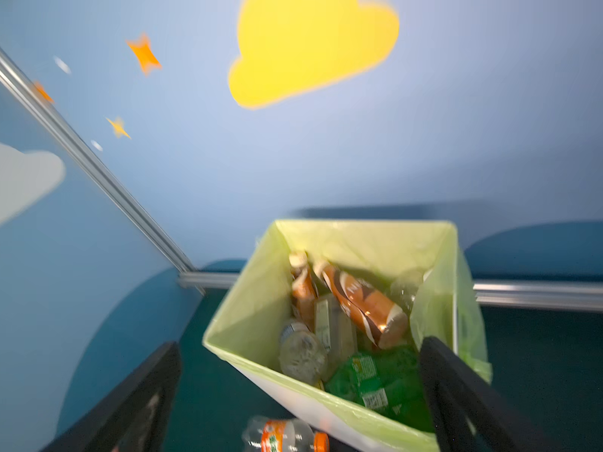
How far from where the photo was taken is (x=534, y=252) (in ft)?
1.463

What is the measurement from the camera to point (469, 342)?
25.8 centimetres

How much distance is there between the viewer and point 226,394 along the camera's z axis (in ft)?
2.020

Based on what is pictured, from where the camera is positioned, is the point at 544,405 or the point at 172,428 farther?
the point at 172,428

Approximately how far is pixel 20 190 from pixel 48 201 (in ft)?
0.161

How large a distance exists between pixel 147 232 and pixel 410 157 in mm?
719

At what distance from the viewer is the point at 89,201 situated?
2.048ft

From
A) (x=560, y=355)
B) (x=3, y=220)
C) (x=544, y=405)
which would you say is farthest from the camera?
(x=3, y=220)

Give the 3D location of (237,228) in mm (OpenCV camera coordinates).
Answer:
(-161, 4, 633)

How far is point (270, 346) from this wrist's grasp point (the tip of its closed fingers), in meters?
0.377

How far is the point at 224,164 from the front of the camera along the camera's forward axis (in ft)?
1.631

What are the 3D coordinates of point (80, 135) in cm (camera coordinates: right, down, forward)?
(-52.1, -20.0, 56.3)

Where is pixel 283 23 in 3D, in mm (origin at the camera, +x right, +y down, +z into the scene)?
(-23, -238, 304)

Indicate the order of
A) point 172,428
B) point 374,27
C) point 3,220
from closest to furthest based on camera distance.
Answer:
1. point 374,27
2. point 3,220
3. point 172,428

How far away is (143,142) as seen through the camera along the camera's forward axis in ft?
1.699

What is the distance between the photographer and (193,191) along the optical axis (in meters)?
0.584

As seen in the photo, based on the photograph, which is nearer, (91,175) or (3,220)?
(3,220)

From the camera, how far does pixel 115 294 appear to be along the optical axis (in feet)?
2.210

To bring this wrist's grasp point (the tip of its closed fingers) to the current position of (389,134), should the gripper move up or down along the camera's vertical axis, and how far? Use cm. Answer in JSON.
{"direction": "up", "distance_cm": 17.0}

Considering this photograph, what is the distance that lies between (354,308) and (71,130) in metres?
0.715

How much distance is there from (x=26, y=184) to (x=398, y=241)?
759 millimetres

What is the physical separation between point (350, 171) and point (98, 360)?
746 mm

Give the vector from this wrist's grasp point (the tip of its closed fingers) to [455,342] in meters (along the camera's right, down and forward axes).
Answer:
(0.144, 0.053, 0.146)

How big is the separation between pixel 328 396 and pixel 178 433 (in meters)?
0.555

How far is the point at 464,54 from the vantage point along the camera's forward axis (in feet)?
0.920

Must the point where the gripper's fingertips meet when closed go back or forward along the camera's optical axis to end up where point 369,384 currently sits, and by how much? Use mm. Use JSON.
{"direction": "forward", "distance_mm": 255}

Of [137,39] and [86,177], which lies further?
[86,177]
